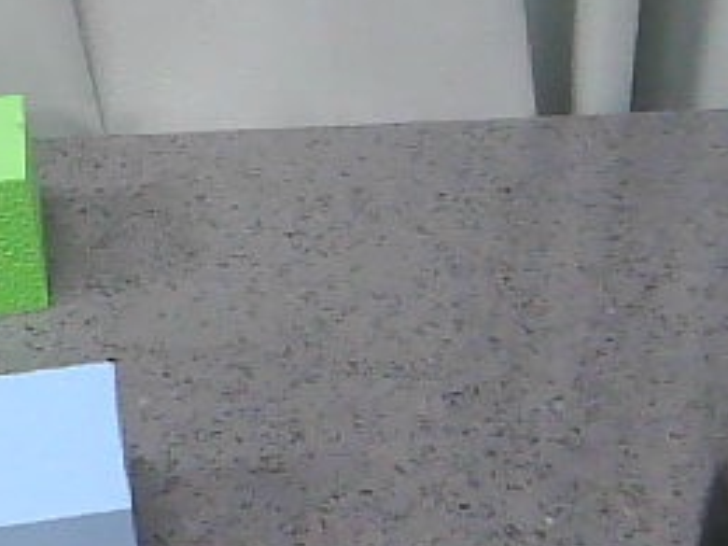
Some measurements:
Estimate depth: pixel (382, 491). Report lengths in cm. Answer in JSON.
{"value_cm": 44.1}
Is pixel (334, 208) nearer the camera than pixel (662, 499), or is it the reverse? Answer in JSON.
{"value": "pixel (662, 499)"}
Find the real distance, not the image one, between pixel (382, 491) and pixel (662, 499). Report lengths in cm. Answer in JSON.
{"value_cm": 8.6}
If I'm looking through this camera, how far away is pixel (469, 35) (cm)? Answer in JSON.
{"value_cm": 60.5}
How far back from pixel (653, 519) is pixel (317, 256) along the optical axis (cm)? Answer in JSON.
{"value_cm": 11.1}
